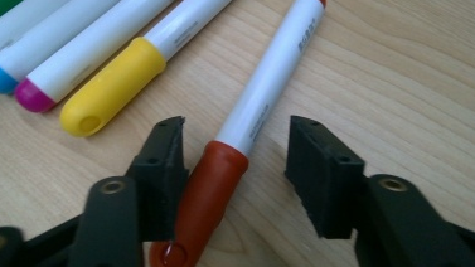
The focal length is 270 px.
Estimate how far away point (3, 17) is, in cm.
11.8
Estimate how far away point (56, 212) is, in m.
0.102
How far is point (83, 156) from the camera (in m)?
0.110
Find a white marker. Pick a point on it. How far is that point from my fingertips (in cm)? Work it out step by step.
Where the fingertips would meet: pixel (235, 139), depth ~ 11.2 cm
White marker: pixel (56, 77), depth ~ 10.8 cm
Ahead = object depth - fingertip depth = 10.8 - 11.2 = -0.4 cm
Right of the fingertips ~ -7.2 cm
Down from the fingertips ~ -2.5 cm
Distance = sqrt(ahead**2 + right**2 + down**2) = sqrt((-0.4)**2 + (-7.2)**2 + (-2.5)**2) = 7.6 cm
